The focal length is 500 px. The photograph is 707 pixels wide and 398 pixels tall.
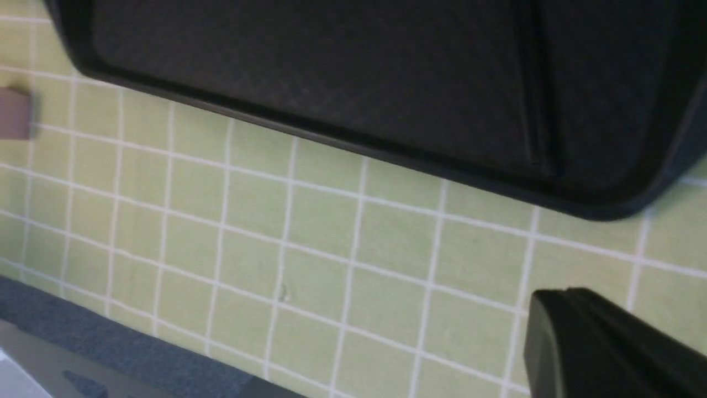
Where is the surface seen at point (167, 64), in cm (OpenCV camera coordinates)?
(-12.6, -9.3, 34.0)

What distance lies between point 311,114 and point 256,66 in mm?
48

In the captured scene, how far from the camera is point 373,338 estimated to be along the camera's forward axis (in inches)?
11.98

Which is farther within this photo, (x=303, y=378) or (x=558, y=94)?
(x=303, y=378)

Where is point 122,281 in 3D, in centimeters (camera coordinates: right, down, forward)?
(-17.4, 5.9, 37.8)

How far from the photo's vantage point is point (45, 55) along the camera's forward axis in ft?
1.246

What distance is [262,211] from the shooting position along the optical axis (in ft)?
1.071

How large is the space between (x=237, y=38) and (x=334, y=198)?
118 mm

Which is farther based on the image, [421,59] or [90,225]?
[90,225]

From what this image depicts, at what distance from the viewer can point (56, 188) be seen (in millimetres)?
395

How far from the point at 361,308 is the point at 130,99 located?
0.724 feet

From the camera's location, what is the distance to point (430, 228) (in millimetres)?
284

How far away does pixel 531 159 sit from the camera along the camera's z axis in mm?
257

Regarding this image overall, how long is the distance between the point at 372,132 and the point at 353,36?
0.055 m

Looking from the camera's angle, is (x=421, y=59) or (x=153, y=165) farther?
(x=153, y=165)

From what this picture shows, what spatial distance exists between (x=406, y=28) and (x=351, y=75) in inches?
1.58

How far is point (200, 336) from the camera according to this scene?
13.95 inches

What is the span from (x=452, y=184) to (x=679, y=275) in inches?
4.58

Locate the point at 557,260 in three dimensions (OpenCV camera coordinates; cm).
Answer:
(10.5, 3.0, 26.0)

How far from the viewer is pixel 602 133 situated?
0.244m

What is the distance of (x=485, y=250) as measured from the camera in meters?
0.274
